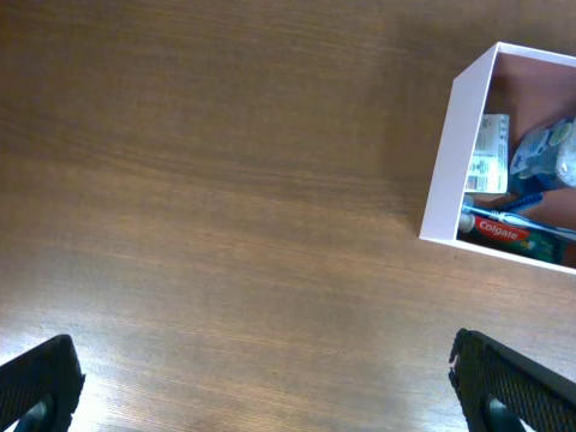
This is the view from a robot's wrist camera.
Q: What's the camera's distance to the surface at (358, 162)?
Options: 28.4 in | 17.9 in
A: 17.9 in
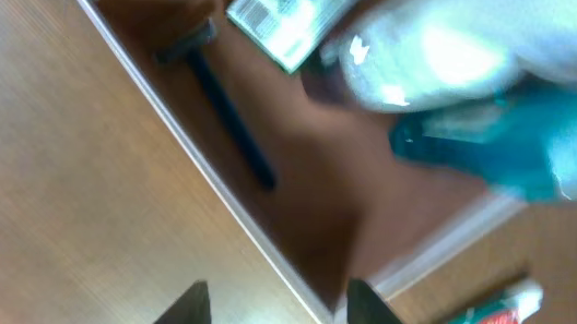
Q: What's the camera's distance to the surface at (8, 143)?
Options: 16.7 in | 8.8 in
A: 8.8 in
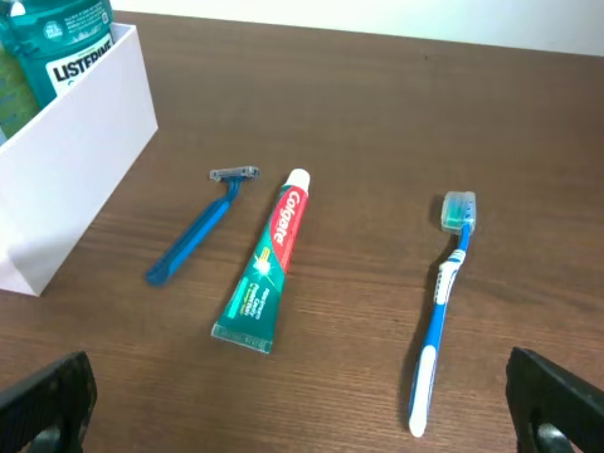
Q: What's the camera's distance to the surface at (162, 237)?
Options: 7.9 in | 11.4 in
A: 11.4 in
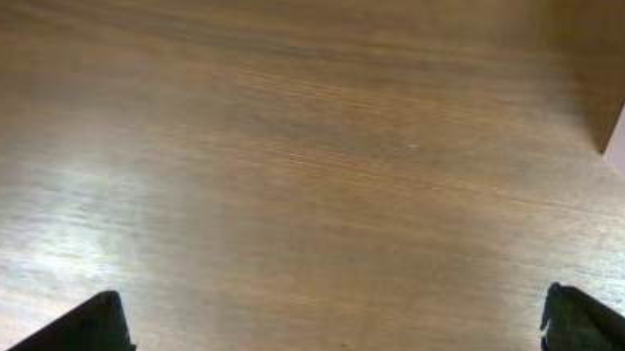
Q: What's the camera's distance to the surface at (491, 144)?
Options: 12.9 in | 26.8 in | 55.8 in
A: 12.9 in
